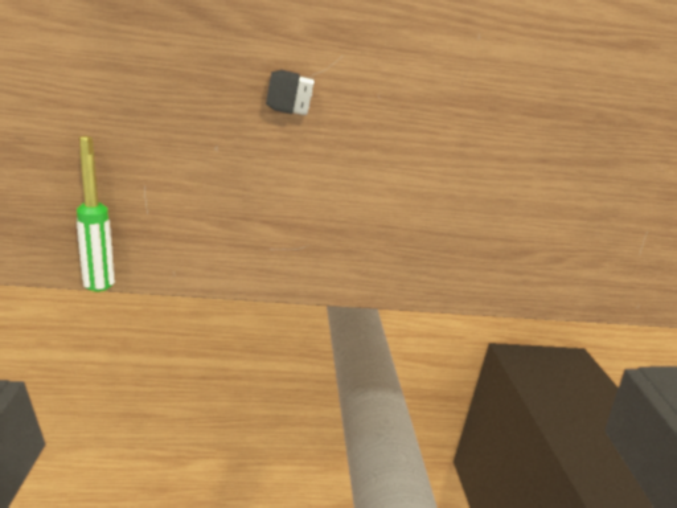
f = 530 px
[request] Forward distance along the gripper's axis, fingertips to the plug seen at (x=288, y=93)? Use inches. Leave out the unit.
[reply] 10.4
[request] Along the gripper's pointing direction, how far is the fingertip plane from the screwdriver seen at (x=93, y=226)? Use inches. Leave out the unit.
[reply] 9.7
[request] Verify: TCP axis passes within 1.2 inches of the plug seen at (x=288, y=93). Answer yes or no.
[reply] yes
[request] Is it the spot at pixel (x=676, y=69) or the spot at pixel (x=33, y=130) that's closer to the gripper fingers?
[reply] spot at pixel (x=33, y=130)
[request] How far must the jaws travel forward to reach the level of the spot at pixel (x=640, y=212)? Use inches. Leave out the unit.
[reply] 11.4
